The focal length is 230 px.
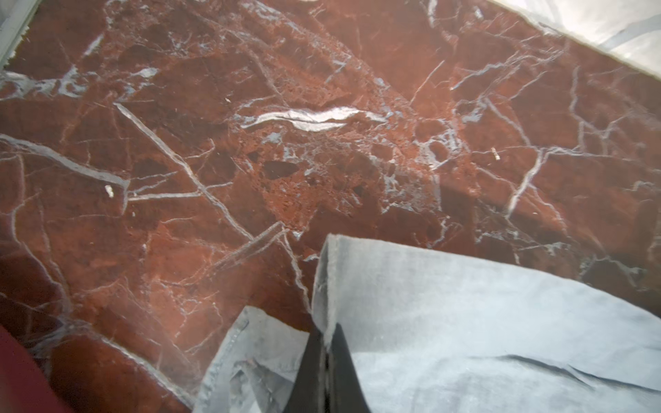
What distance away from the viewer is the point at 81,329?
154 millimetres

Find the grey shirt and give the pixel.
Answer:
(464, 321)

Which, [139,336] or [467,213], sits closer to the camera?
[139,336]

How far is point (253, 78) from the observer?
0.641 feet

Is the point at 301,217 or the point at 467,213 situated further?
the point at 467,213

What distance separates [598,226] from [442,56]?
0.719 feet

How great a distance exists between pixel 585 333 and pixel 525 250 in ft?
0.243

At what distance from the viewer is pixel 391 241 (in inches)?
7.65

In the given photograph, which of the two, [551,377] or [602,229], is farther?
[602,229]

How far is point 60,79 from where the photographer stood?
0.566 feet

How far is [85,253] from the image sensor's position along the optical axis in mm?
160

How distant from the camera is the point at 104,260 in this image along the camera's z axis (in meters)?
0.161

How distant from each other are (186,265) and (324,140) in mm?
139

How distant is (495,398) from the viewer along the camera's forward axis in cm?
18.3

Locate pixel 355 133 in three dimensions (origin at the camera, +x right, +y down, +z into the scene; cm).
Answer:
(2.3, -5.9, 20.3)

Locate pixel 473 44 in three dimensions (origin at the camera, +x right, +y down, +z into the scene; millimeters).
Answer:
(146, -153, 235)

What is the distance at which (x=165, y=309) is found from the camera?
16.3cm

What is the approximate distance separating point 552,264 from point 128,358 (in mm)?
350
